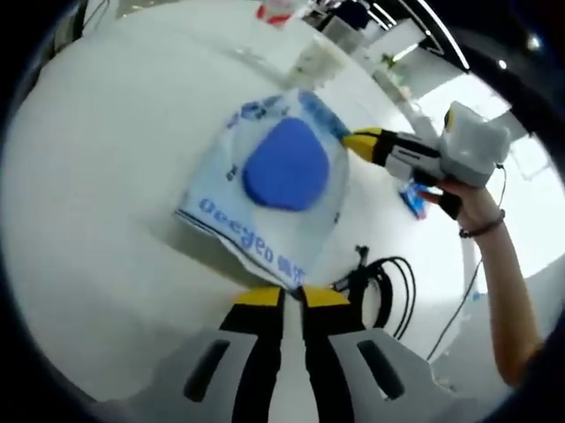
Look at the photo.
**Find the distance between the small blue packet @ x=413, y=198 and the camera. Tell me briefly.**
33.9 centimetres from the camera.

**Verify: point x=293, y=131 has smaller depth from the camera than point x=208, y=180. (yes/no)**
No

**I need to know if point x=433, y=166 is closer than 28 centimetres to the camera. (yes/no)**
Yes

**What is the Euclidean distance between point x=208, y=180 and the small blue packet @ x=413, y=198? Tell me briefly.**
Roughly 39.0 centimetres.

**depth check: point x=244, y=119 beyond point x=387, y=192? (yes/no)**
No

**Work out how far point x=414, y=272 is from the camera's viewpoint. Tell me briefly.**
Close to 27.2 centimetres.

